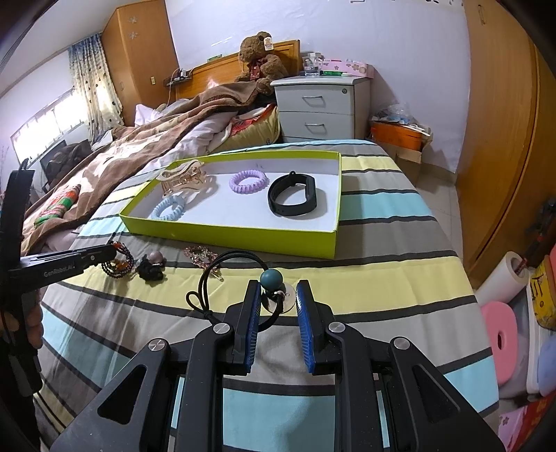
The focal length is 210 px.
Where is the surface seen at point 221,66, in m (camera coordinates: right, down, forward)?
(-0.448, -1.361, 1.306)

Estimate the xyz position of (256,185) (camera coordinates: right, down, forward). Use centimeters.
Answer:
(-2.5, -6.1, 26.7)

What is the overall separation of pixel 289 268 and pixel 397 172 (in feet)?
0.71

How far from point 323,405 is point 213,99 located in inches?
49.48

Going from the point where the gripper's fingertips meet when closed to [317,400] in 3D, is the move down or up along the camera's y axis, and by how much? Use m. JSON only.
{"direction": "down", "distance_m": 0.068}

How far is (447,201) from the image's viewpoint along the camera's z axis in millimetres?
904

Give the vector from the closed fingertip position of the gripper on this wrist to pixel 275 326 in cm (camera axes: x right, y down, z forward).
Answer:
(-0.2, 3.1, 1.7)

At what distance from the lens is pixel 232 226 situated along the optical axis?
0.587ft

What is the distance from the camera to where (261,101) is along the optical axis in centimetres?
100.4

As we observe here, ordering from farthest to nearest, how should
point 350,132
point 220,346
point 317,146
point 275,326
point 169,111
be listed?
point 169,111
point 350,132
point 317,146
point 275,326
point 220,346

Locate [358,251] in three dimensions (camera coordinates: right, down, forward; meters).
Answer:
(0.073, 0.016, 0.181)

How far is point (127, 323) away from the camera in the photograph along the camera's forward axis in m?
0.16

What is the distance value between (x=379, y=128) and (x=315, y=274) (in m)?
1.07

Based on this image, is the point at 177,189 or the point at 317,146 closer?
the point at 177,189

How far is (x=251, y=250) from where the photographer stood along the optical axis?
20.2 centimetres

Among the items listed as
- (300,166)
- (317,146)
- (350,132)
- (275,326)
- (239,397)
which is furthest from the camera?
(350,132)

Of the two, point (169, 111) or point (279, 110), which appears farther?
point (169, 111)

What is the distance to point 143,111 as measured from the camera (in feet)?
4.89

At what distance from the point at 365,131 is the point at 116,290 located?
4.057 ft

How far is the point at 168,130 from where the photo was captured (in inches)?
39.93

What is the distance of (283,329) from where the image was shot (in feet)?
0.47

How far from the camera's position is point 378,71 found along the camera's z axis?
0.87m

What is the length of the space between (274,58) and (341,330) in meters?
1.29

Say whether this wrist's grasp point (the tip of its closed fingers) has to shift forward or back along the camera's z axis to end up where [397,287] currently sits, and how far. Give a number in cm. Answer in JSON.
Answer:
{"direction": "forward", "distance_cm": 2.0}

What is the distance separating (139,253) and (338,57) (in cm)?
141.0

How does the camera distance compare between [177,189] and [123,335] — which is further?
[177,189]

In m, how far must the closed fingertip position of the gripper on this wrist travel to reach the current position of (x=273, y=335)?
0.04
